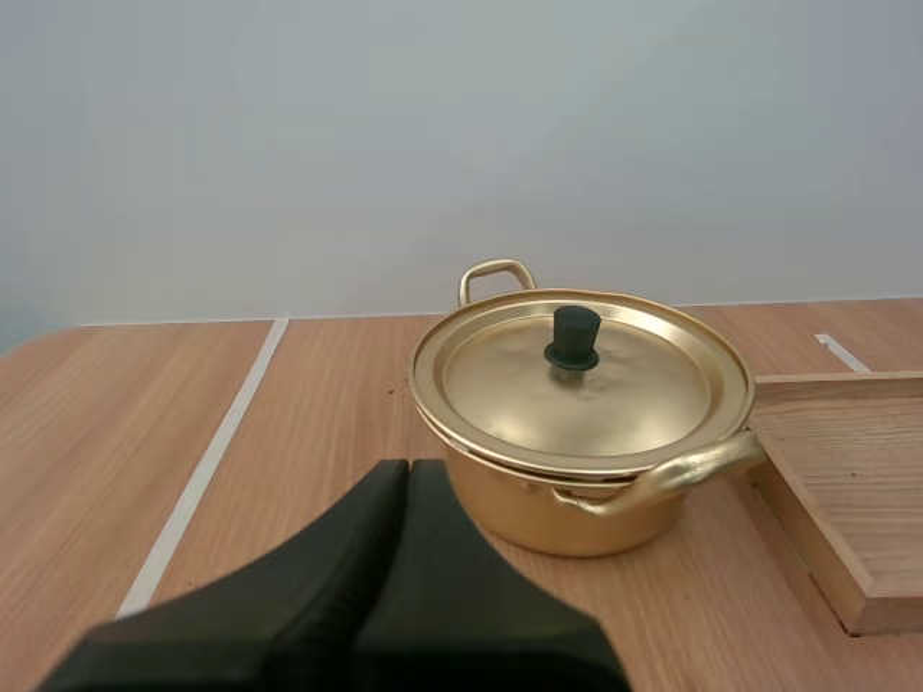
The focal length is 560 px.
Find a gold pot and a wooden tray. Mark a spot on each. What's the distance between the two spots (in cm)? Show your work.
Gold pot: pixel (581, 407), depth ≈ 25.4 cm
Wooden tray: pixel (841, 486), depth ≈ 29.5 cm
Difference in the image plane ≈ 15.4 cm
Depth difference = 29.5 - 25.4 = 4.1 cm
Straight-line distance = sqrt(difference in the image plane^2 + depth difference^2) = sqrt(15.4^2 + 4.1^2) = 15.9 cm
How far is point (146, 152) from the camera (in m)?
0.417
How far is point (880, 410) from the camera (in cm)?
34.8
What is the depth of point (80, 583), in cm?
26.2
